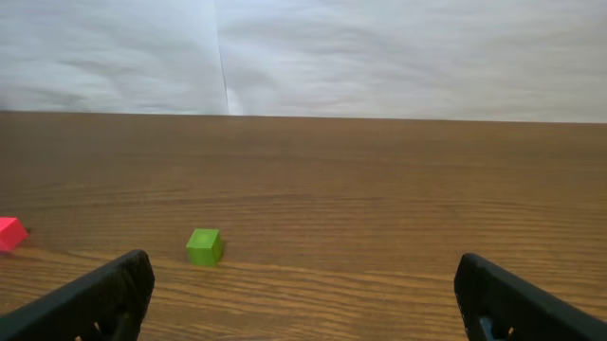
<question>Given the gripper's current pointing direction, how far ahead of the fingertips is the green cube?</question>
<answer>Around 6.4 inches</answer>
